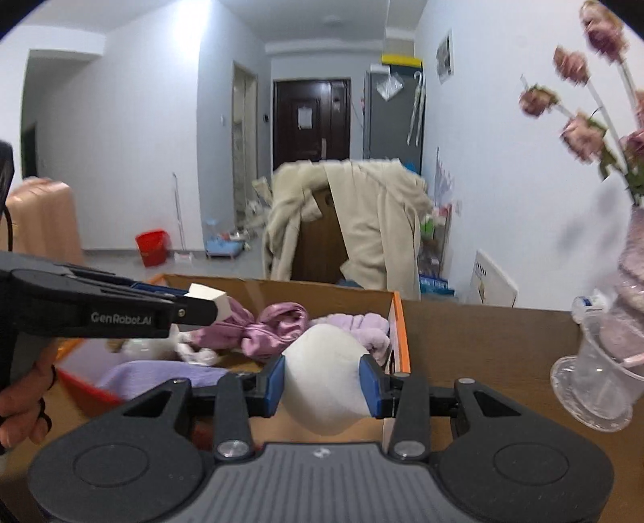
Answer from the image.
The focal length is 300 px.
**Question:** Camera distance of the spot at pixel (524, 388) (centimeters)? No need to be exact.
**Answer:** Close to 28 centimeters.

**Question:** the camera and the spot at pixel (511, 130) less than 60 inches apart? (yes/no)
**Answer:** Yes

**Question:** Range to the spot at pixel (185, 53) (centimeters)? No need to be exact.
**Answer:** 184 centimeters, roughly.

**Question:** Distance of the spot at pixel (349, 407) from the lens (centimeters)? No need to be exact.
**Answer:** Approximately 12 centimeters.

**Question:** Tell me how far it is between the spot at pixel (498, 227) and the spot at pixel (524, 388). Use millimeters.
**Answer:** Straight line: 963 millimeters.

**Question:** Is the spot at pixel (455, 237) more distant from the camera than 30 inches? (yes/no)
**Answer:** Yes

